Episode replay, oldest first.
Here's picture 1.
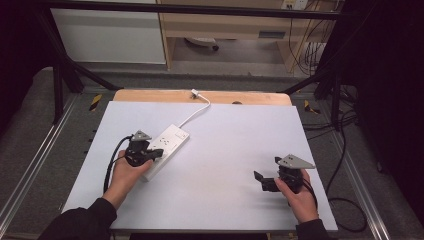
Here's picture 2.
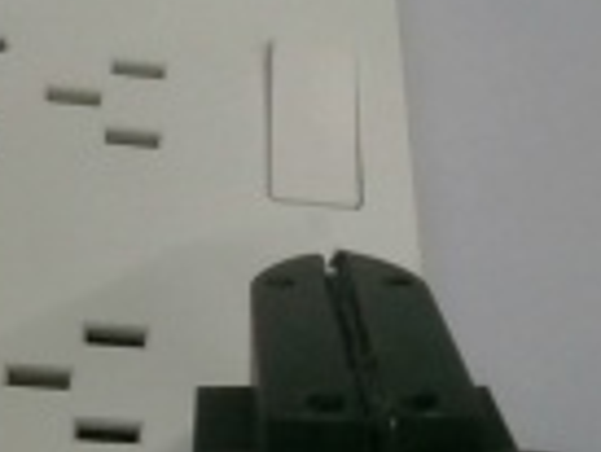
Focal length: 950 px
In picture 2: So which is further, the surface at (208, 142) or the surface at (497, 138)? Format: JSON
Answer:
{"value": "surface at (497, 138)"}
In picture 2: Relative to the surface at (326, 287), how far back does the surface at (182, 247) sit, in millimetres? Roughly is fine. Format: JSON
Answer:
{"value_mm": 29}
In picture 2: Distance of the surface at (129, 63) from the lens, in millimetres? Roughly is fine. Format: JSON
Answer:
{"value_mm": 142}
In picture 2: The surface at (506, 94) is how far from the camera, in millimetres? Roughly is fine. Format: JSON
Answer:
{"value_mm": 188}
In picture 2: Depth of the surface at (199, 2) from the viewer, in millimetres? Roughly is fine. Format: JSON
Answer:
{"value_mm": 152}
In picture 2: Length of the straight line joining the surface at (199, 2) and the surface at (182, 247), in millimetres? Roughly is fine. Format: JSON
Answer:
{"value_mm": 45}
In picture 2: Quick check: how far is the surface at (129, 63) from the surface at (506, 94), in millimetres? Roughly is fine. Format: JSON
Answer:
{"value_mm": 80}
